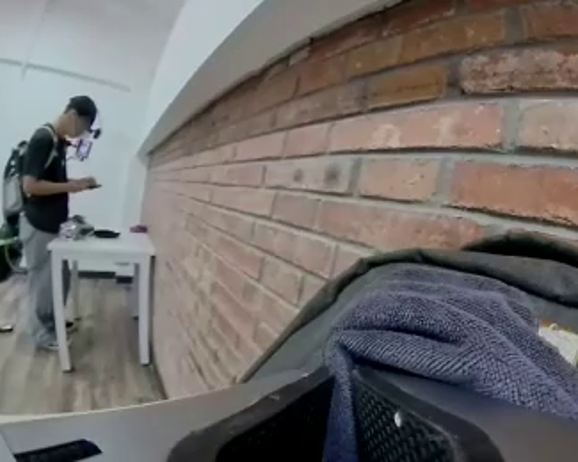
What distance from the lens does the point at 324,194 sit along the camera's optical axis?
1.234ft

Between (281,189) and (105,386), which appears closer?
(281,189)

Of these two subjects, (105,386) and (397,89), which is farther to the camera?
(105,386)

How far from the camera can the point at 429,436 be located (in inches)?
2.13

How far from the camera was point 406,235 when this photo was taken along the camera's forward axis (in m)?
0.261

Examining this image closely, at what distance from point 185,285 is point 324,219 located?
2.407ft

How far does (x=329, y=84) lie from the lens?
39.3 cm

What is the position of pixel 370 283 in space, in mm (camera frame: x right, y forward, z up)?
(55, 176, -36)

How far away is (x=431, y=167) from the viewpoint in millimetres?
244

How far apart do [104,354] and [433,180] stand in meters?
2.182

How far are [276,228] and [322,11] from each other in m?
0.343

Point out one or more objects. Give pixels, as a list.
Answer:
- limp dark-blue woven cloth [472, 338]

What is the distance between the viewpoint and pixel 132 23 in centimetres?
254.7

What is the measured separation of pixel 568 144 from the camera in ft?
0.453

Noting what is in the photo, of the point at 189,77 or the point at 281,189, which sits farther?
the point at 189,77

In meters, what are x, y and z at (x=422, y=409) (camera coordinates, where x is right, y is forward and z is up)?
(0.036, 0.062, -0.052)

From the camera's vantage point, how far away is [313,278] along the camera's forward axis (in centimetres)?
37.4

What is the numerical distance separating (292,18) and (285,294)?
1.389ft
